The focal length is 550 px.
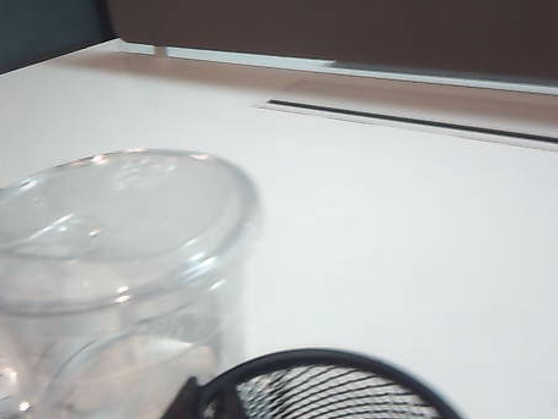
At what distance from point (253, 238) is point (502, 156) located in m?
0.255

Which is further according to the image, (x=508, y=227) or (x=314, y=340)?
(x=508, y=227)

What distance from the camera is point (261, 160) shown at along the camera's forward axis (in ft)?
1.785

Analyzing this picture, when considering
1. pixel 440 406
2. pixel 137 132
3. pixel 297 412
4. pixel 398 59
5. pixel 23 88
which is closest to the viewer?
pixel 440 406

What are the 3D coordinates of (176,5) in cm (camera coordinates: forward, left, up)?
(85.1, 16.0, 31.8)

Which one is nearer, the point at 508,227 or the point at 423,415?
the point at 423,415

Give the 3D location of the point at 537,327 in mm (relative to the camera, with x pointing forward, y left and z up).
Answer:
(324, -146, -67)

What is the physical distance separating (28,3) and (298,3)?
2763 mm

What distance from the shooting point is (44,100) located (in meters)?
0.764

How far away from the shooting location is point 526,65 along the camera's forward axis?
25.14 inches

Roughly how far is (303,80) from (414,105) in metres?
0.180

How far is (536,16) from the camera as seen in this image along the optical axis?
1.985 ft

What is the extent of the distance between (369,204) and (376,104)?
241mm

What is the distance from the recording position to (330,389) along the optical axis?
0.613ft

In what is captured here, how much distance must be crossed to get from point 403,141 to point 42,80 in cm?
59.8

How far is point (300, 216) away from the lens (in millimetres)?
445

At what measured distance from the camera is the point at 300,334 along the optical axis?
0.330 metres

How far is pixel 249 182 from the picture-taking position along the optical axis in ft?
1.572

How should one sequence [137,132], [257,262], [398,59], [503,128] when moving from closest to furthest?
1. [257,262]
2. [503,128]
3. [137,132]
4. [398,59]

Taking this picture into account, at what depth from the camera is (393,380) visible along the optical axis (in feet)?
0.580

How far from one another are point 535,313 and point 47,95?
69.3cm

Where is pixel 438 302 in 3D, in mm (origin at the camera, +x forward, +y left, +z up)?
(347, -98, -57)

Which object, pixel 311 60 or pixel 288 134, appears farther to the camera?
pixel 311 60
